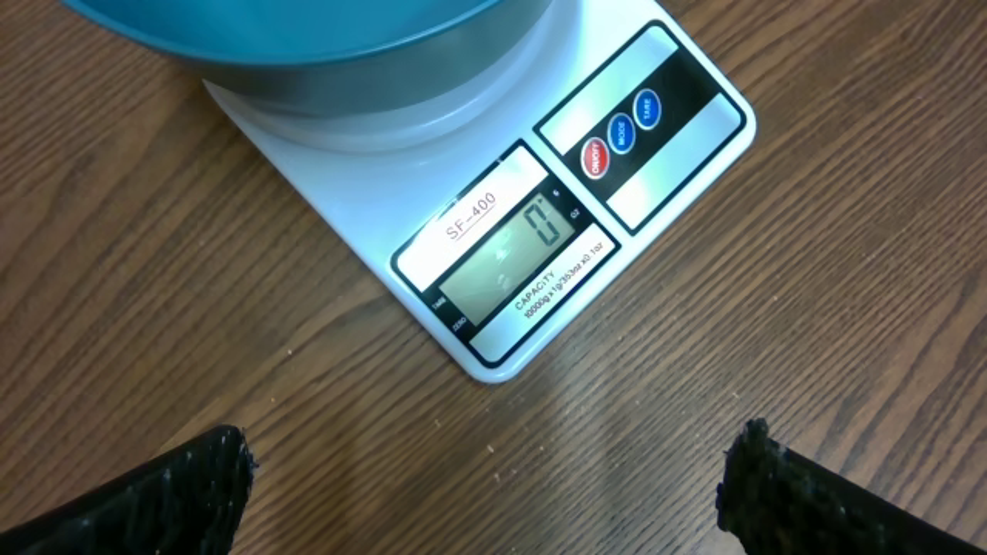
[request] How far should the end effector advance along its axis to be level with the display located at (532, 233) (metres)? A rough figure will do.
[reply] 0.10 m
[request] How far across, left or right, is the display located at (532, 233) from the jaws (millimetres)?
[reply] right 14 mm
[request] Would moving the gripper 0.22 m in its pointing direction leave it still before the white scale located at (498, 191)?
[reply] no
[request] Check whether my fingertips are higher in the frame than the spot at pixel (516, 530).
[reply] yes
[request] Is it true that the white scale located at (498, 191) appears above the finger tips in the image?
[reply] yes
